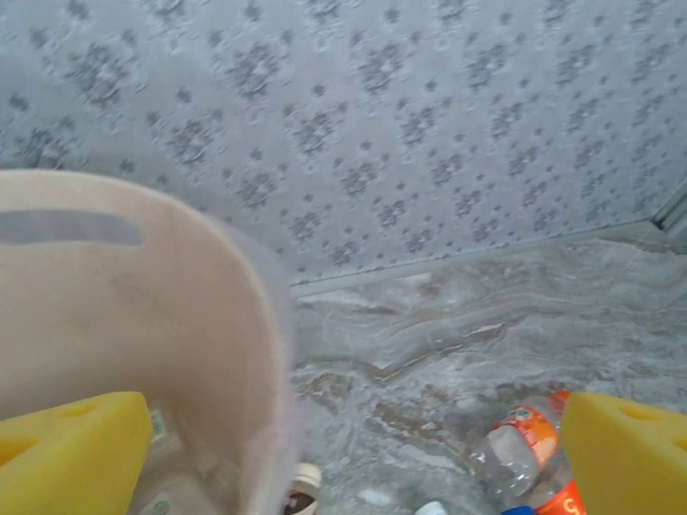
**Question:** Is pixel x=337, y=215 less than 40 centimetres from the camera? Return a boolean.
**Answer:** false

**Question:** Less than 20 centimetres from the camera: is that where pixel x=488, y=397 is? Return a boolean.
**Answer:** false

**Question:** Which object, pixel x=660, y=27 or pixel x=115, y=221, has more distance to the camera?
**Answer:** pixel x=660, y=27

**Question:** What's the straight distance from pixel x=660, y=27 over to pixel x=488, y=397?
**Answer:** approx. 45.7 centimetres

